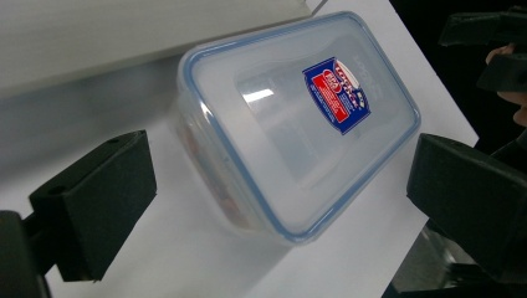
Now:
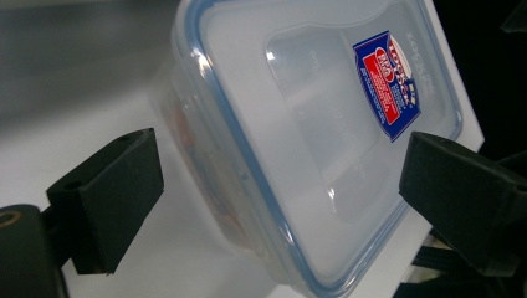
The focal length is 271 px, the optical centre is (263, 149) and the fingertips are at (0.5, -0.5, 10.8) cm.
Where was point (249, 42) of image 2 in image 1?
[225, 79]
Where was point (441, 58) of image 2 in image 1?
[392, 71]
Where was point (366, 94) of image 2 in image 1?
[316, 103]
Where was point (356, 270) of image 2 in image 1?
[319, 224]
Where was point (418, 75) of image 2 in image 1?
[366, 85]
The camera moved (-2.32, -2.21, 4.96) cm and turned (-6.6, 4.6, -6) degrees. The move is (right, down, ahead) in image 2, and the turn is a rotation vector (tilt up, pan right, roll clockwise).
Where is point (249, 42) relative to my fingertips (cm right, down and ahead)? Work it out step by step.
In image 1: (225, 79)
Lens distortion: small
Corrected for the turn = (225, 79) rotated by (6.6, -4.6, 6) degrees = (210, 38)
Disparity in x = 210 - 249 = -39 px
Pixels from centre = 210 - 263 = -53 px
Depth = (focal length · move right - pixels from centre · move ahead) / disparity = (271 · (-2.32) - (-53) · 4.96) / (-39) = (-628.72 - (-262.88)) / (-39) = -365.84 / (-39) = 9.4 cm
Right of the camera = (x - centre x) · depth / focal length = (249 - 263) · 9.4 / 271 = -0.5 cm
Down from the camera = (y - centre y) · depth / focal length = (42 - 149) · 9.4 / 271 = -3.7 cm
From the fingertips = (right, down, depth) - fingertips = (-0.5, -3.7, 9.4) - (0.5, -0.5, 10.8) = (-1.0, -3.2, -1.4) cm
Would the fingertips close on that exact spot? no
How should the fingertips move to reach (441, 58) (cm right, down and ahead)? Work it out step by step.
In image 1: (392, 71)
Lens distortion: small
Corrected for the turn = (392, 71) rotated by (6.6, -4.6, 6) degrees = (379, 53)
Disparity in x = 379 - 441 = -62 px
Pixels from centre = 379 - 263 = 116 px
Depth = (focal length · move right - pixels from centre · move ahead) / disparity = (271 · (-2.32) - 116 · 4.96) / (-62) = (-628.72 - 575.36) / (-62) = -1204.08 / (-62) = 19.4 cm
Right of the camera ≈ 12.9 cm
Down from the camera ≈ -6.6 cm
From the fingertips = (right, down, depth) - fingertips = (12.9, -6.6, 19.4) - (0.5, -0.5, 10.8) = (12.4, -6.1, 8.6) cm
Would the fingertips close on that exact spot? no
